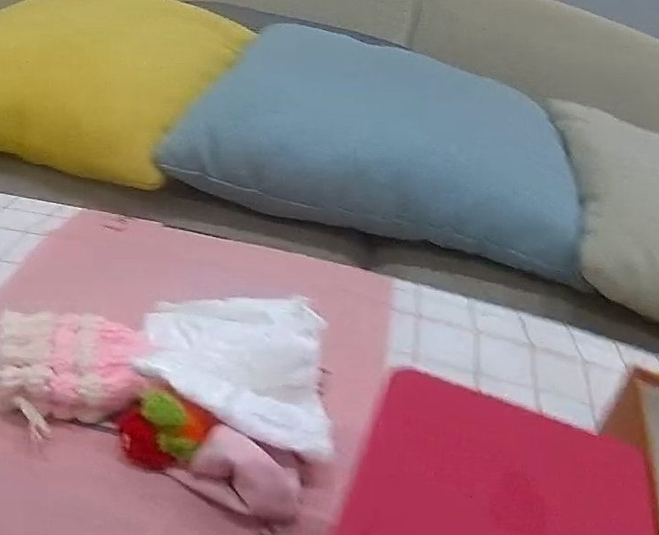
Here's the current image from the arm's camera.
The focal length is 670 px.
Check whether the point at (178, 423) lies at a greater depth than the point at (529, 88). No.
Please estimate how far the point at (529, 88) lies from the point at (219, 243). About 83.7 cm.
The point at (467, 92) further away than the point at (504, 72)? No.
